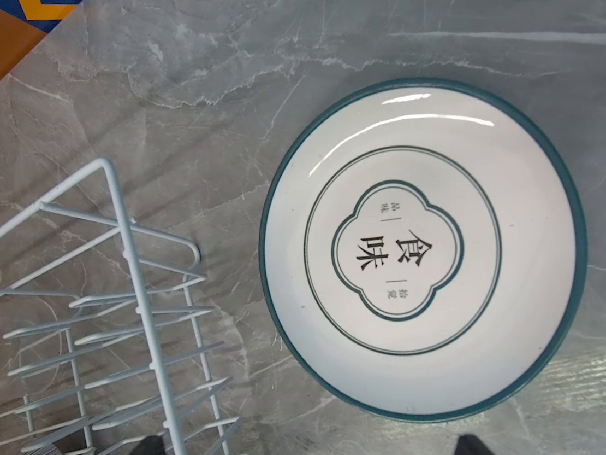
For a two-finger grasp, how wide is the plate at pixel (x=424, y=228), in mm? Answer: Around 179 millimeters, I'd say.
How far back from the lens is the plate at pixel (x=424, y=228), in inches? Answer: I'd estimate 8.5 inches.
